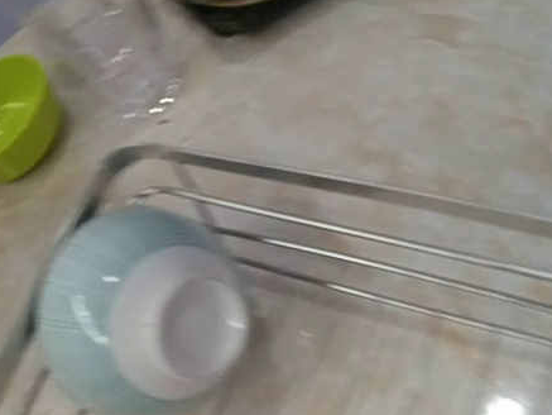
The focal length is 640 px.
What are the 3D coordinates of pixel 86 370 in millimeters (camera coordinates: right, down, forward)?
(-83, 72, 272)

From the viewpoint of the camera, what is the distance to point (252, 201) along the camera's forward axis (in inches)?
16.20

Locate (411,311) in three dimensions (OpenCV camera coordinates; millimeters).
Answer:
(73, 56, 343)

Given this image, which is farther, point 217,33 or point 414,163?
point 217,33

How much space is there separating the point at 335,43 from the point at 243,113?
83 mm

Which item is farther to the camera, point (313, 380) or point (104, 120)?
point (104, 120)

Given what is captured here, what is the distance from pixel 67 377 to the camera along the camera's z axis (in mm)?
275

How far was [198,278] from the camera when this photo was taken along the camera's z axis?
27.8 cm

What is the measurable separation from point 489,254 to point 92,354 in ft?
0.697

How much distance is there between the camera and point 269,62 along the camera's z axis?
465 millimetres

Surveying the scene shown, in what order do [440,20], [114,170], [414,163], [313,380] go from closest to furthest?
1. [114,170]
2. [313,380]
3. [414,163]
4. [440,20]

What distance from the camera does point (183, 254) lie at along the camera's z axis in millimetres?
290

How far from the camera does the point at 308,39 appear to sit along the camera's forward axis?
46.4 centimetres

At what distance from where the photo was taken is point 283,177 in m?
0.285

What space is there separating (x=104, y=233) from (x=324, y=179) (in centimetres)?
10.5

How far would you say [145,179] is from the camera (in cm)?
45.2

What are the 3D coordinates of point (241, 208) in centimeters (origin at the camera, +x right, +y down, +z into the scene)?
(-2.1, 0.0, 38.7)

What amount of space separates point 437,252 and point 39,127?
300mm

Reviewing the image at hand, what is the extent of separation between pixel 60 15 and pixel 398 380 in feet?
1.492

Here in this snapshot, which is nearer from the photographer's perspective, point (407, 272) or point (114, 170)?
point (114, 170)

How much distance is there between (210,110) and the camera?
1.516 feet

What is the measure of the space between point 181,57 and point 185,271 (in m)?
0.266

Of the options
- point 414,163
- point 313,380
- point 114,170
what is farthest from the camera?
point 414,163
